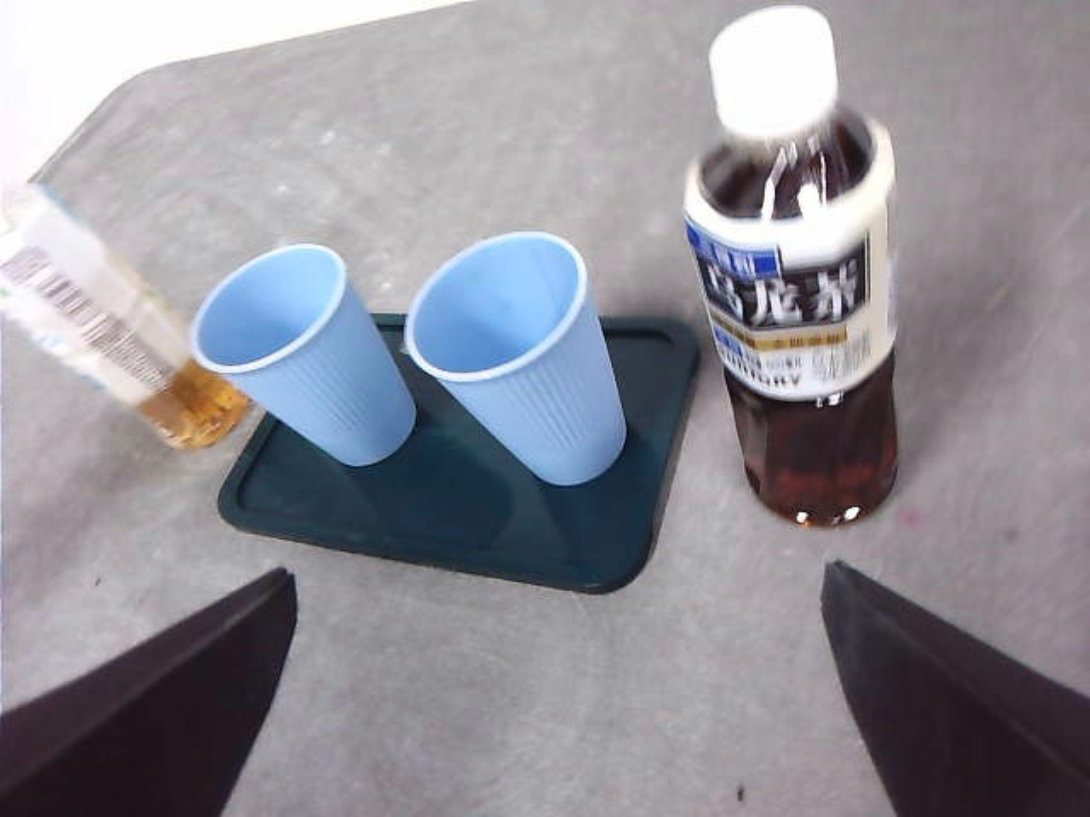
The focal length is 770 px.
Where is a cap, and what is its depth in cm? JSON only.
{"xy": [774, 58], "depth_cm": 19.5}
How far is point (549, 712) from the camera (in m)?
0.327
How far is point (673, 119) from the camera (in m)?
0.539
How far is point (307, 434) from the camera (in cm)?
41.3
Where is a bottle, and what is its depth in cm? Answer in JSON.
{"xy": [789, 196], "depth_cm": 20.8}
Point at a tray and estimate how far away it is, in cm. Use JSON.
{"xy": [452, 502], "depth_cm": 40.4}
